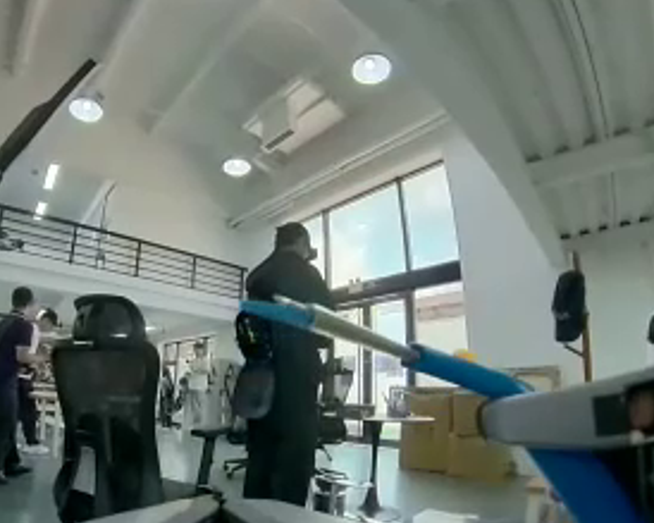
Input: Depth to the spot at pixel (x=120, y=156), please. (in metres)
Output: About 5.855 m from the camera.
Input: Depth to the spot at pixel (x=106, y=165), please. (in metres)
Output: About 5.675 m from the camera.
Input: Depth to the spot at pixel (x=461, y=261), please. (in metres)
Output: About 5.157 m from the camera.
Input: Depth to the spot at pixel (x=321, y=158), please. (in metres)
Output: About 6.390 m from the camera.
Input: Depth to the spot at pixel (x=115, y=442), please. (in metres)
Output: About 0.914 m from the camera.
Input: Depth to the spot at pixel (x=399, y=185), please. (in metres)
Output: About 6.355 m from the camera.
